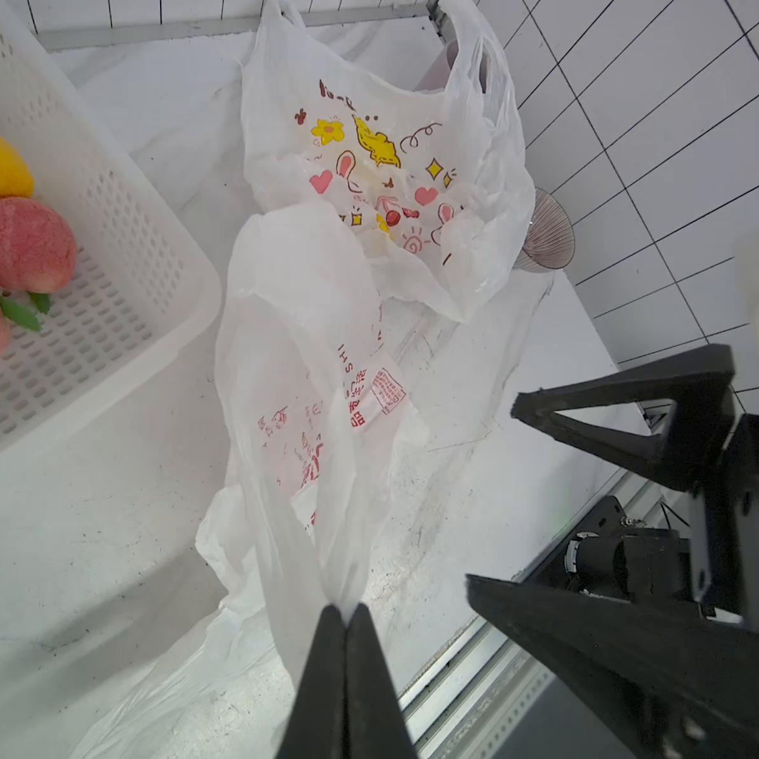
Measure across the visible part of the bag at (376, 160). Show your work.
True size: about 32.2 cm
Endpoints: (245, 160), (524, 160)
Size in the image = 524 - 245 = 279 px
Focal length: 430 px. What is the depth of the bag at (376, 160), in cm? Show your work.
Distance from the camera = focal length * true size / size in the image = 430 * 32.2 / 279 = 49.6 cm
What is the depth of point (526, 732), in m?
0.457
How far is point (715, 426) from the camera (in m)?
0.169
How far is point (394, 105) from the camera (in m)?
0.526
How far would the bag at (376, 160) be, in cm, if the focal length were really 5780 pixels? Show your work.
Distance from the camera = focal length * true size / size in the image = 5780 * 32.2 / 279 = 667.1 cm
